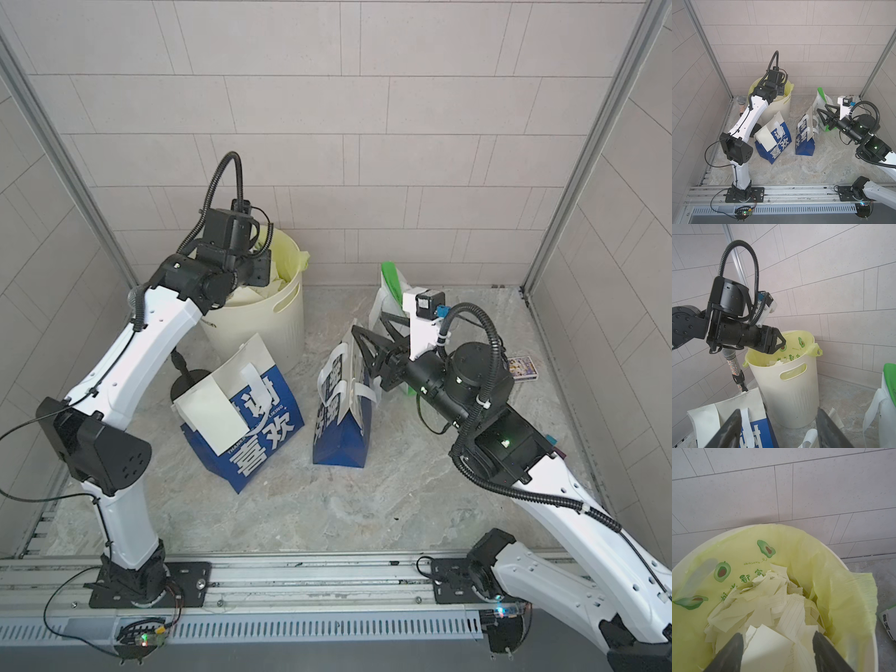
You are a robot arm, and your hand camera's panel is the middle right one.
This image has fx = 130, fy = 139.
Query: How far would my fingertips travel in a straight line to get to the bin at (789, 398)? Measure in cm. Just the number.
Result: 35.2
